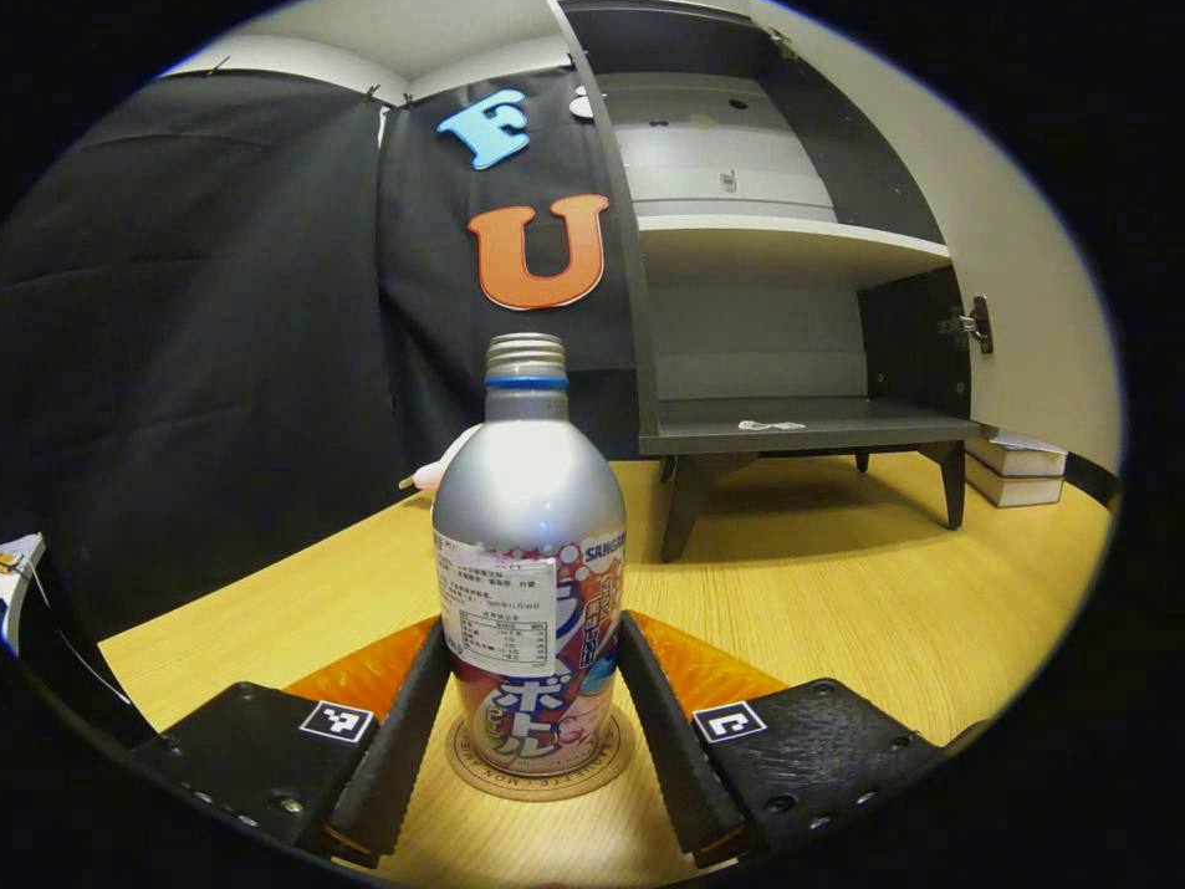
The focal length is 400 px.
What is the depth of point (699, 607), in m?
0.262
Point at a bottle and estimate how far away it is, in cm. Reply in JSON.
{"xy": [530, 507], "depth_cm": 9.6}
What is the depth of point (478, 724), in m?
0.106
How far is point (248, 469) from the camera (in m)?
0.591
